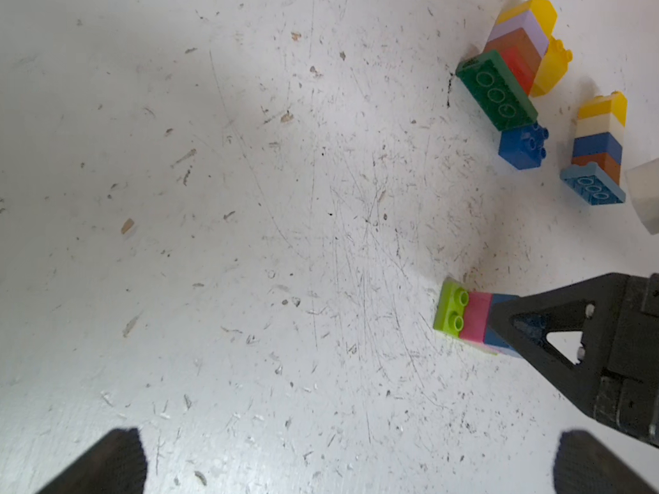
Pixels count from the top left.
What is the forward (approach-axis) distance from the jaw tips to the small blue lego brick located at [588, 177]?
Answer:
Approx. 29.9 cm
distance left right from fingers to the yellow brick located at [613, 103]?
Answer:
Right 25.2 cm
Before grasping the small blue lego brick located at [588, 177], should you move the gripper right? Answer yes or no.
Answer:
Yes
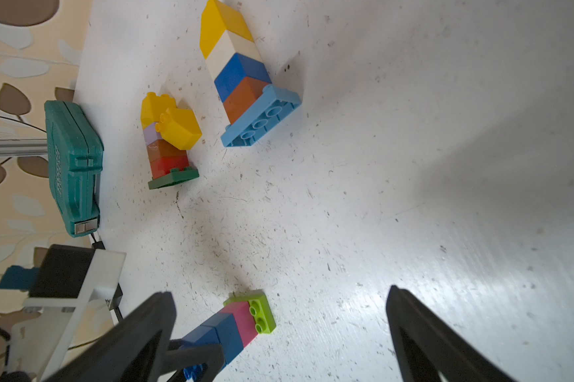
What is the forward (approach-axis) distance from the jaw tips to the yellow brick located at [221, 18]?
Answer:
Approx. 13.7 cm
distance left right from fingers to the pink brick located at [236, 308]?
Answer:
Left 3.9 cm
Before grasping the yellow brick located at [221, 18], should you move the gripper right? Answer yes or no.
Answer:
No
